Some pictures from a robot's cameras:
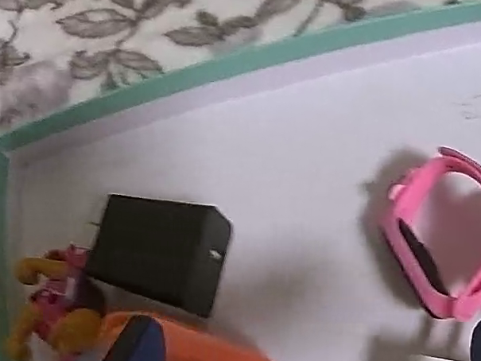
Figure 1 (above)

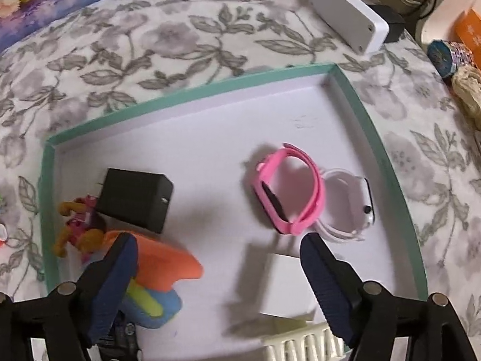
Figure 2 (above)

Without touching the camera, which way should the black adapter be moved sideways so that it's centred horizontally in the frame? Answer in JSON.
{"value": "right"}
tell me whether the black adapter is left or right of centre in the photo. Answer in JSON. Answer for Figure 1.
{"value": "left"}
